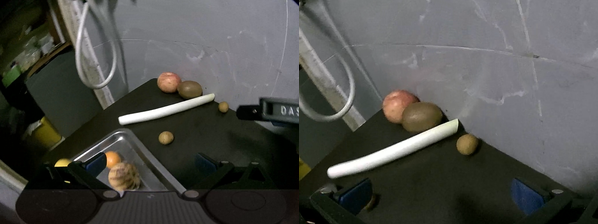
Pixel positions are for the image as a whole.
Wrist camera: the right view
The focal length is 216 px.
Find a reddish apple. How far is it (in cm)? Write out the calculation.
Position in the image: (397, 104)
Opposite edges: (386, 117), (408, 91)
Apparent size = sqrt((408 - 386)^2 + (117 - 91)^2) = 34 px
True size ≈ 6.2 cm
Depth = focal length * true size / apparent size = 216 * 6.2 / 34 = 39.4 cm
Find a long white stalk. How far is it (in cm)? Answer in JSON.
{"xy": [393, 150], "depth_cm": 32.1}
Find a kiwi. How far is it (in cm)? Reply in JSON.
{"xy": [421, 116], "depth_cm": 32.4}
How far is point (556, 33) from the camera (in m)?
0.105
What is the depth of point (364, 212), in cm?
28.2
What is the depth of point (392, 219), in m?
0.257
